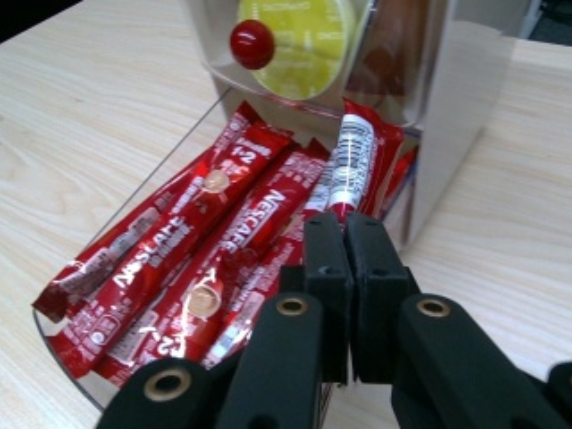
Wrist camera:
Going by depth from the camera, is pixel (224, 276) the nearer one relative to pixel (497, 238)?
Yes

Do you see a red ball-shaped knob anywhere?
Yes

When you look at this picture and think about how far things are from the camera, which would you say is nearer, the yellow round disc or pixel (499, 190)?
The yellow round disc

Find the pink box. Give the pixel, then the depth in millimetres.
I'd need a view that shows the pink box, and this one doesn't.

